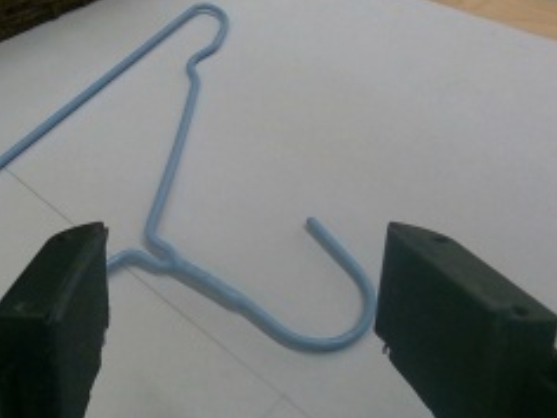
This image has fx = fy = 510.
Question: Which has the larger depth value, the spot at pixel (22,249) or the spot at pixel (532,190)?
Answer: The spot at pixel (532,190)

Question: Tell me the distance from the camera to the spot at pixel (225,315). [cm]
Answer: 20.4 centimeters

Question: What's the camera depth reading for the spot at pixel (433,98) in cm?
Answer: 31.1 centimeters

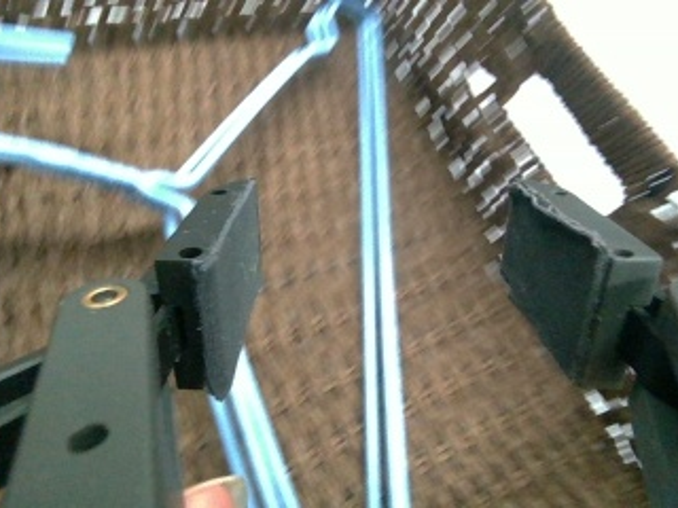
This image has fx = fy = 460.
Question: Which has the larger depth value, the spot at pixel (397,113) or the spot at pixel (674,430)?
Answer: The spot at pixel (397,113)

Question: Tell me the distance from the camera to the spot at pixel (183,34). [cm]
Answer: 28.2 centimeters

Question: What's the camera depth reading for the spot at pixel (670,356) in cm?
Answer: 6.8 centimeters

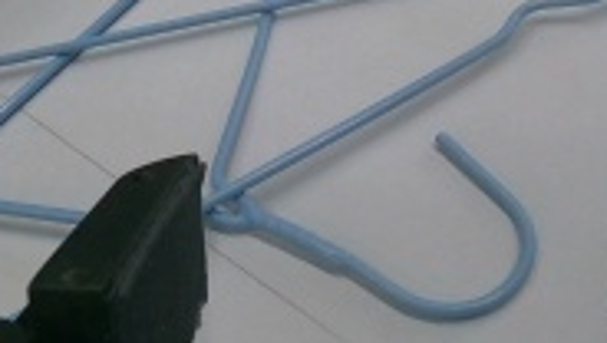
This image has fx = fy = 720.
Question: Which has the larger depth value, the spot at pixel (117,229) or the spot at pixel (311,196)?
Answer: The spot at pixel (311,196)

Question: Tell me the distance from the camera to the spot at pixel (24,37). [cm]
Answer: 30.7 centimeters

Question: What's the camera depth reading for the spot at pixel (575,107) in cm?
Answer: 23.0 centimeters

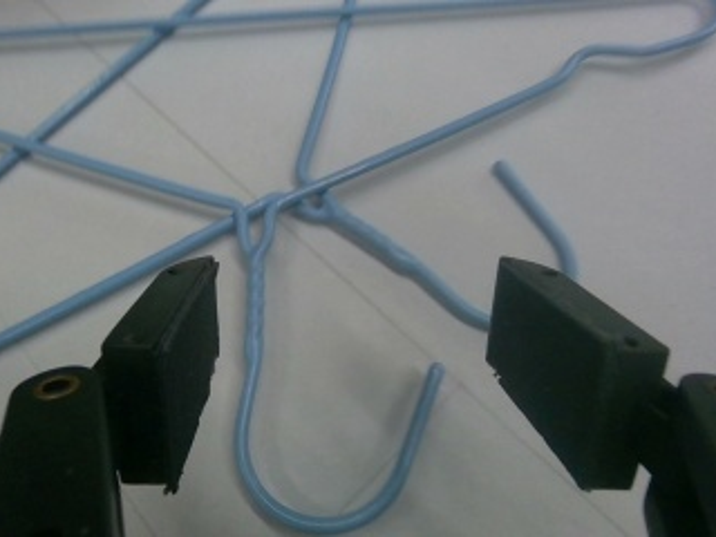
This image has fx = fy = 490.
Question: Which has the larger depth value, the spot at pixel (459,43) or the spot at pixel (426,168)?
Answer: The spot at pixel (459,43)

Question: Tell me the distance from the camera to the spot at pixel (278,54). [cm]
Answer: 20.7 centimeters

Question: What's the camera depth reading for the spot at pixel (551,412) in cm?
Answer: 8.4 centimeters

